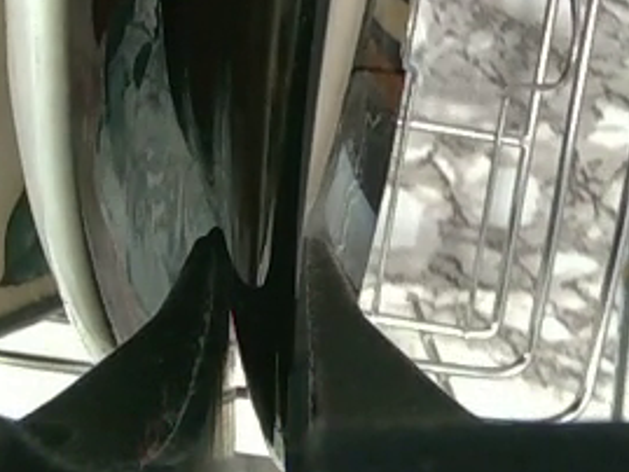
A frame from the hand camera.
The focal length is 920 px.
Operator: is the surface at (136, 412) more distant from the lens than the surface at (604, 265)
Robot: no
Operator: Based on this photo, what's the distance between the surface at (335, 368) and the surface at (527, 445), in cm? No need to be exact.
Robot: 6 cm
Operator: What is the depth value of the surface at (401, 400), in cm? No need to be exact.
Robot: 9 cm
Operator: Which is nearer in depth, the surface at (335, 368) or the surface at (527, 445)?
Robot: the surface at (527, 445)
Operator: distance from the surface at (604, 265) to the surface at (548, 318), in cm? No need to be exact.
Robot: 3 cm
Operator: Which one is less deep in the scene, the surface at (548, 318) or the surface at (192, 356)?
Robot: the surface at (192, 356)
